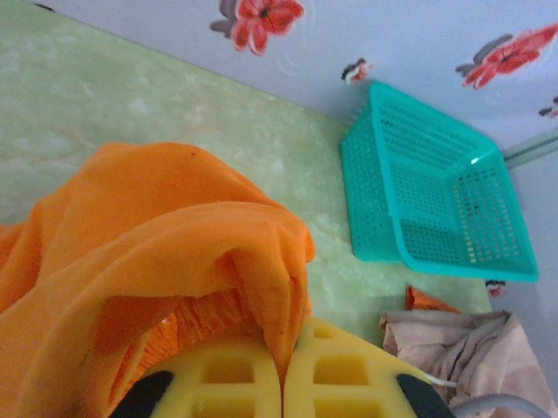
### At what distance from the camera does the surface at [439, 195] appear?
Close to 661 millimetres.

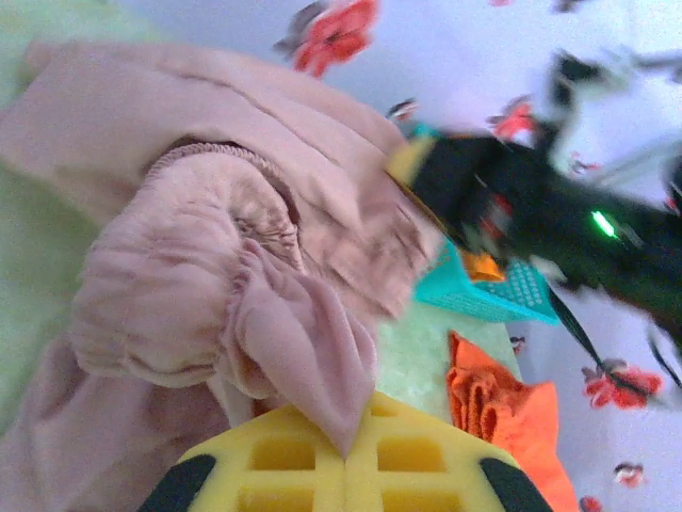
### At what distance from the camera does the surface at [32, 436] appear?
Close to 215 millimetres.

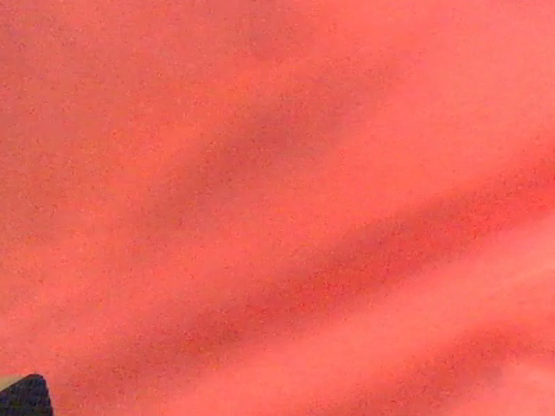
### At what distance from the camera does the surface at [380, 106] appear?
Close to 201 millimetres.

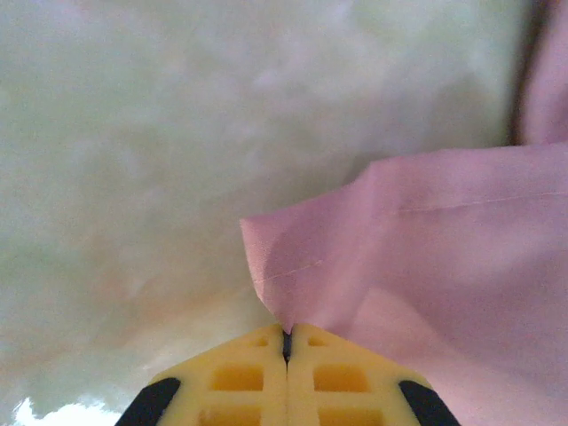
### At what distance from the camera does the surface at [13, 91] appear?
Close to 79 millimetres.

